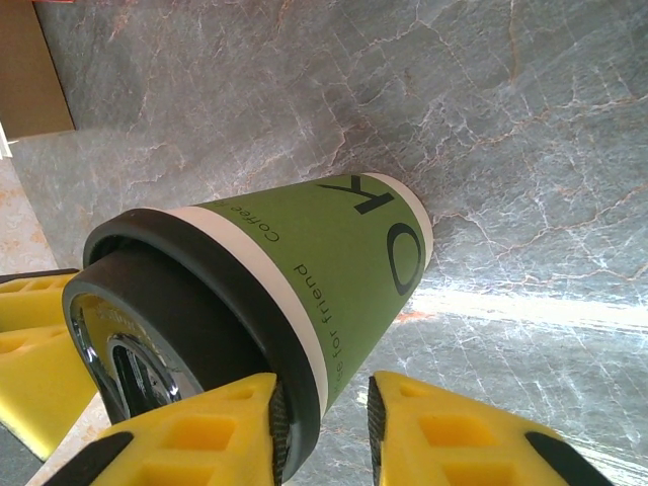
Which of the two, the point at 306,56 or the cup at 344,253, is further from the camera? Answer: The point at 306,56
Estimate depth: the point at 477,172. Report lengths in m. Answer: ~0.157 m
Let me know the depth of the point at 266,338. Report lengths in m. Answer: ~0.090 m
